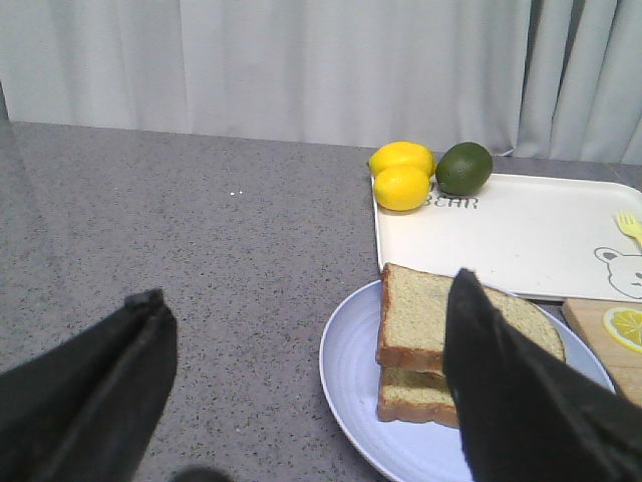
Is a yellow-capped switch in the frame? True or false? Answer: false
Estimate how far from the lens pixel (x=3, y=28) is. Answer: 0.721 meters
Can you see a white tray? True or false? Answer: true
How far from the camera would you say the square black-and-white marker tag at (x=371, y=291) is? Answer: I can't spot any square black-and-white marker tag.
